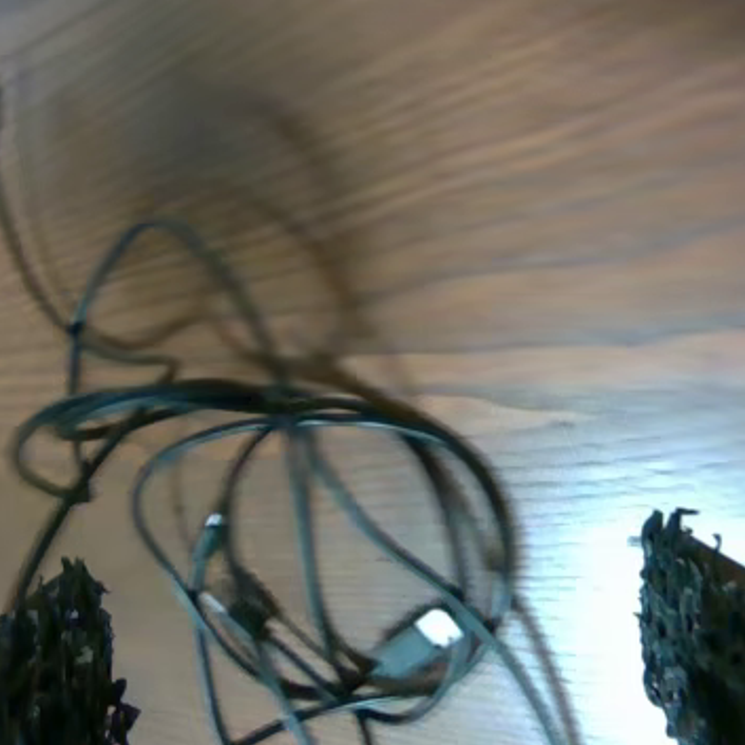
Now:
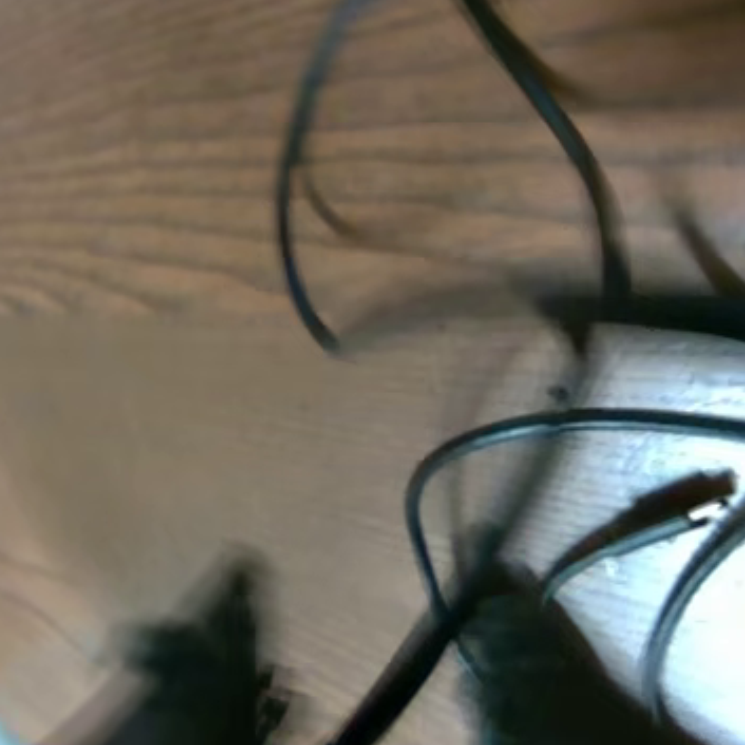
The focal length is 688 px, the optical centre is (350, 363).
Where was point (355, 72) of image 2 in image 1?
[65, 342]
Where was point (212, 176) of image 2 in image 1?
[4, 397]
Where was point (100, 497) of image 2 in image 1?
out of view
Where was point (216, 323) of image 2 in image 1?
[17, 489]
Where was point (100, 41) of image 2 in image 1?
out of view
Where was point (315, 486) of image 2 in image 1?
hidden
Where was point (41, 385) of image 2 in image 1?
out of view
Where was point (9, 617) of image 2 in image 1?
out of view
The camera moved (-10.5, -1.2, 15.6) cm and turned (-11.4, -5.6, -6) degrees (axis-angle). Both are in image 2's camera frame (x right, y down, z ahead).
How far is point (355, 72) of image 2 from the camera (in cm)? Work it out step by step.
Same point in image 1: (65, 342)
Lens distortion: small
Without the rotation = (65, 342) rotated by (11.4, 5.6, 6) degrees = (145, 179)
Disparity in x = 145 - 355 = -210 px
Pixels from centre = 145 - 350 = -205 px
Depth = (focal length * move right - pixels from centre * move ahead) / disparity = (688 * (-10.5) - (-205) * 15.6) / (-210) = (-7224 - (-3198)) / (-210) = -4026 / (-210) = 19.2 cm
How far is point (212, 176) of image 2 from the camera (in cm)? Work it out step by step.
Same point in image 1: (4, 397)
Lens distortion: small
Without the rotation = (4, 397) rotated by (11.4, 5.6, 6) degrees = (86, 229)
Disparity in x = 86 - 212 = -126 px
Pixels from centre = 86 - 350 = -264 px
Depth = (focal length * move right - pixels from centre * move ahead) / disparity = (688 * (-10.5) - (-264) * 15.6) / (-126) = (-7224 - (-4118.4)) / (-126) = -3105.6 / (-126) = 24.6 cm
